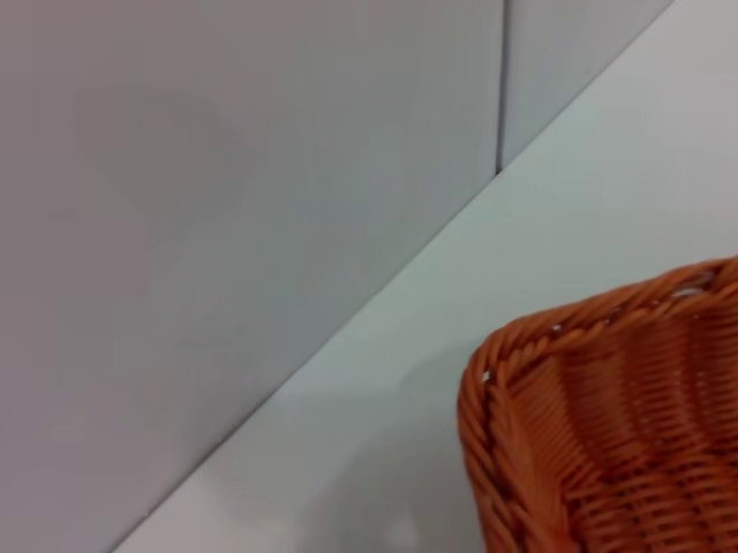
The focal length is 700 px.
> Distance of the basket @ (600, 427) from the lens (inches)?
Approx. 10.8 inches
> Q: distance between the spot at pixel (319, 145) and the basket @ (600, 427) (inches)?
Approx. 6.0 inches
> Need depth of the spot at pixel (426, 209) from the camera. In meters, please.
Approx. 0.338 meters
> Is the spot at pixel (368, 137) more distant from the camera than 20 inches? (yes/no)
No
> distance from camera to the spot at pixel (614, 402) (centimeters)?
Approx. 27.3 centimeters
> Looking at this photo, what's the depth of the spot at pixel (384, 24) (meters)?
Approx. 0.231 meters
